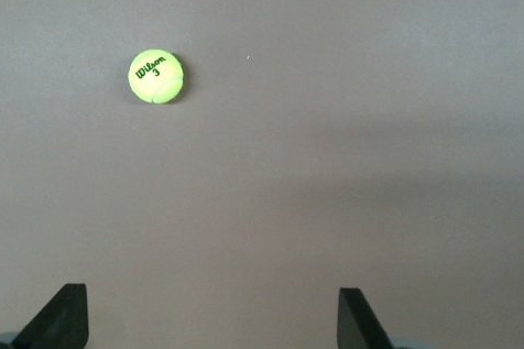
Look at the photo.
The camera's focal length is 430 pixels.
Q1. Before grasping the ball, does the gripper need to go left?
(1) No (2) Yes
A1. (2)

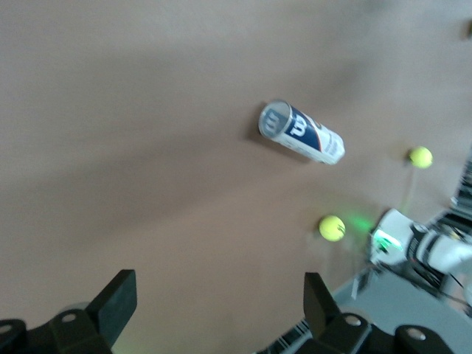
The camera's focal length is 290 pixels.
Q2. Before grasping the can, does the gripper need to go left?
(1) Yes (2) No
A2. (2)

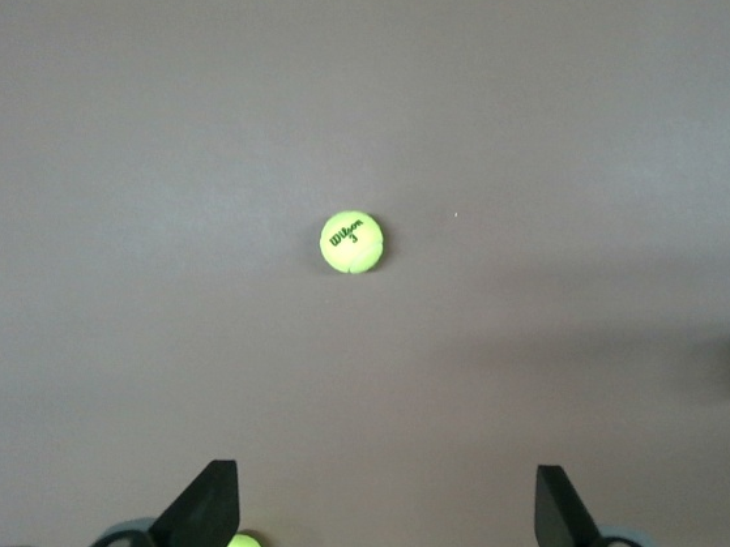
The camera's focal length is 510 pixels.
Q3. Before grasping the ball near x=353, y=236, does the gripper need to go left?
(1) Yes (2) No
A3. (1)

